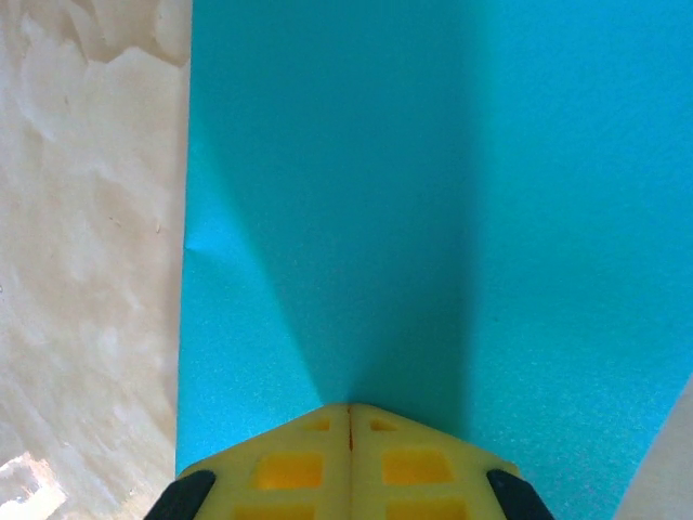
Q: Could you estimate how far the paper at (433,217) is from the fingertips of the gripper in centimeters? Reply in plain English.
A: About 5.0 centimetres from the paper at (433,217).
